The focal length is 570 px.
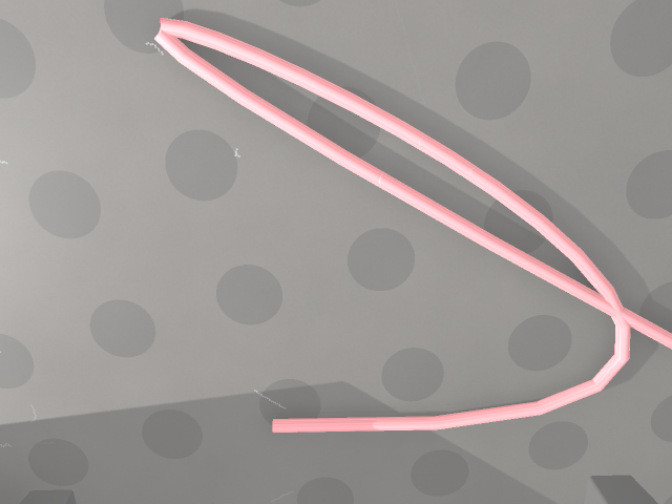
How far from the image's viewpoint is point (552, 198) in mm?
186

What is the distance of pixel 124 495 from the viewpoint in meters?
0.23

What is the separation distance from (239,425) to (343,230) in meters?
0.09

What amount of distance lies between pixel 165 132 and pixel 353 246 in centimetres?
7.0

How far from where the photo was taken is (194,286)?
0.20 meters

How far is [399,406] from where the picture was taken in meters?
0.21

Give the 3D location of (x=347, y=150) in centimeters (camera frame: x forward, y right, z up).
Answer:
(18.0, 0.3, 3.2)

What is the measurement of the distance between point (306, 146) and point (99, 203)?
0.07 meters

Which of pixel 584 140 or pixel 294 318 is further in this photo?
pixel 294 318

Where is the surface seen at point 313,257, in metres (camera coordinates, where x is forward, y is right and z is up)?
(0.192, -0.008, -0.002)

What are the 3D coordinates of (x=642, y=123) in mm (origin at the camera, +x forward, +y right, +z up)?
(178, 95, 40)

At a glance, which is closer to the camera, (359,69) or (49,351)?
(359,69)

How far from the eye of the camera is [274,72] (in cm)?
16.7

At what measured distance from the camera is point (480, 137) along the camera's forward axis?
0.18 meters

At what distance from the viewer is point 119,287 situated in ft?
0.64

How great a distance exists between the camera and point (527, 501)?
0.23 m

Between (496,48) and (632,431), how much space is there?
0.15 m

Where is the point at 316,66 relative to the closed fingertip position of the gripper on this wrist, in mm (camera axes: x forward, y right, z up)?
(64, -5, 102)

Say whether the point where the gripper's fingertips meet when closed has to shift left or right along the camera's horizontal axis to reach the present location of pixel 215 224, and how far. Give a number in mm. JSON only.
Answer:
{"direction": "left", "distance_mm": 39}

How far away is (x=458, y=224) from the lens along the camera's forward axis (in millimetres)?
183

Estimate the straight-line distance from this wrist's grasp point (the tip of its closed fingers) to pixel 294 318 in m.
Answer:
0.10

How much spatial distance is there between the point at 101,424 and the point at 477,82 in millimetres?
180

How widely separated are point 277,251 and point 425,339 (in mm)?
62
